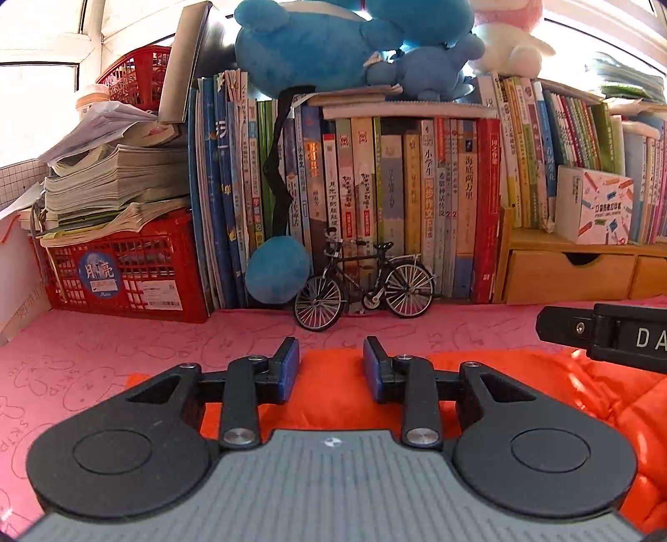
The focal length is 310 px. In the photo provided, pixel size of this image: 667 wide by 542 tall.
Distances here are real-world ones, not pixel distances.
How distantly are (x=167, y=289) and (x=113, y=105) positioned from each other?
9.26 inches

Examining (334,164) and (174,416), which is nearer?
(174,416)

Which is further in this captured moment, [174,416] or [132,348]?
[132,348]

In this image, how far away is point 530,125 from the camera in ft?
1.04

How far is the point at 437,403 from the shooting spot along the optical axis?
73 millimetres

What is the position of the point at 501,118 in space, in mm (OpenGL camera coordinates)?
(216, 194, -321)

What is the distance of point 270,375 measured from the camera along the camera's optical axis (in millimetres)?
103

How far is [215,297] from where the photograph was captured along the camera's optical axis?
37.1 centimetres

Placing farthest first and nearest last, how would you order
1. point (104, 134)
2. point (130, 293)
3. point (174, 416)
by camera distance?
1. point (130, 293)
2. point (104, 134)
3. point (174, 416)

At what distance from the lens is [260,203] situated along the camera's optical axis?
0.34 m

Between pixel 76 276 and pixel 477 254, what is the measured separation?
0.58 meters

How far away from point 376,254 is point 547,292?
22.7cm

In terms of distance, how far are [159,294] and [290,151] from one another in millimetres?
241

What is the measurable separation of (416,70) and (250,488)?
38.1 centimetres

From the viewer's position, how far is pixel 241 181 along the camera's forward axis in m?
0.32

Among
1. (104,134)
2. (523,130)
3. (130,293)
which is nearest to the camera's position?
(104,134)

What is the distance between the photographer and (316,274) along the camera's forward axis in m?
0.36

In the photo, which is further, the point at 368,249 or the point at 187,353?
the point at 368,249

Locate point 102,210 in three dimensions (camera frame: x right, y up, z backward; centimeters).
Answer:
(-25.4, 6.6, -27.1)

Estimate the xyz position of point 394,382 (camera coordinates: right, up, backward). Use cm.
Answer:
(2.2, -3.9, -10.3)

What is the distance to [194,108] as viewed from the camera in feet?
0.93

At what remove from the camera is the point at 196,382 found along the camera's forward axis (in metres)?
0.09

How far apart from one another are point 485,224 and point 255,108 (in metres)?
0.28
